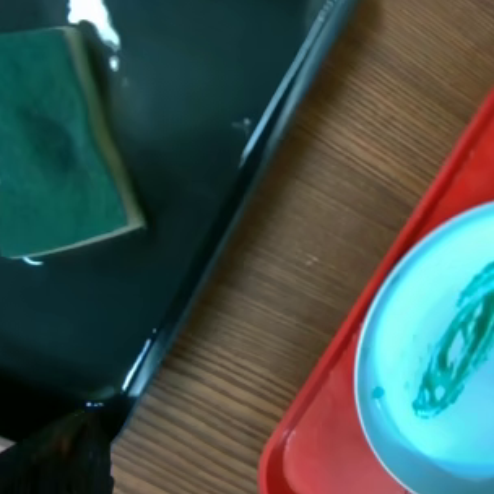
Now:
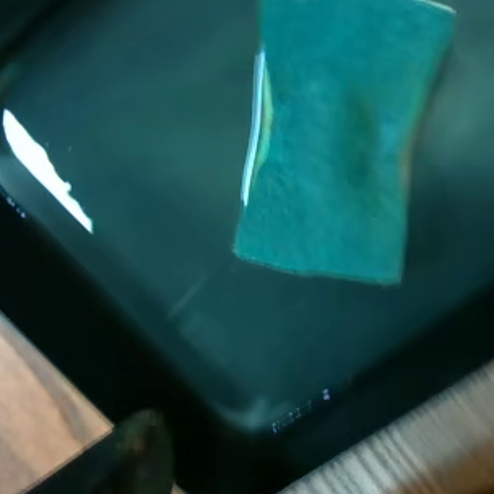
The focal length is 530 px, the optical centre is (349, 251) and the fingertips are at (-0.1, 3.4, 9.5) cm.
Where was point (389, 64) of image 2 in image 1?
[37, 80]
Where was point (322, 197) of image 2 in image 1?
[44, 190]
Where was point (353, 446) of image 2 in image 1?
[172, 366]
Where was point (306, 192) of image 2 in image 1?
[32, 192]
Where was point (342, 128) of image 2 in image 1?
[32, 137]
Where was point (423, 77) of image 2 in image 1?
[73, 80]
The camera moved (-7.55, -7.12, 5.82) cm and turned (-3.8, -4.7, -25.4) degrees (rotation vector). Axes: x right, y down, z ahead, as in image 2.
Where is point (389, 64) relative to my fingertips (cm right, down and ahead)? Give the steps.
In image 1: (37, 80)
Lens distortion: small
With the camera's turn undone = (37, 80) rotated by (3.8, 4.7, 25.4) degrees = (192, -60)
Shift in x = 192 - 389 = -197 px
Pixels from centre = 192 - 349 = -157 px
Depth = (focal length * move right - pixels from centre * move ahead) / shift = (530 * (-7.55) - (-157) * 5.82) / (-197) = (-4001.5 - (-913.74)) / (-197) = -3087.76 / (-197) = 15.7 cm
Right of the camera = (x - centre x) * depth / focal length = (389 - 349) * 15.7 / 530 = 1.2 cm
Down from the camera = (y - centre y) * depth / focal length = (64 - 251) * 15.7 / 530 = -5.5 cm
From the fingertips = (right, down, depth) - fingertips = (1.2, -5.5, 15.7) - (-0.1, 3.4, 9.5) = (1.3, -8.9, 6.2) cm
Between the fingers? no
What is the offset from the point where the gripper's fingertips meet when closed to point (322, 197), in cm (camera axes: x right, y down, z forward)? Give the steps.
In image 1: (44, 190)
Lens distortion: small
With the camera's turn undone = (44, 190) rotated by (3.8, 4.7, 25.4) degrees = (154, 45)
Shift in x = 154 - 322 = -168 px
Pixels from centre = 154 - 349 = -195 px
Depth = (focal length * move right - pixels from centre * move ahead) / shift = (530 * (-7.55) - (-195) * 5.82) / (-168) = (-4001.5 - (-1134.9)) / (-168) = -2866.6 / (-168) = 17.1 cm
Right of the camera = (x - centre x) * depth / focal length = (322 - 349) * 17.1 / 530 = -0.9 cm
Down from the camera = (y - centre y) * depth / focal length = (197 - 251) * 17.1 / 530 = -1.7 cm
From the fingertips = (right, down, depth) - fingertips = (-0.9, -1.7, 17.1) - (-0.1, 3.4, 9.5) = (-0.8, -5.1, 7.6) cm
Between the fingers? no
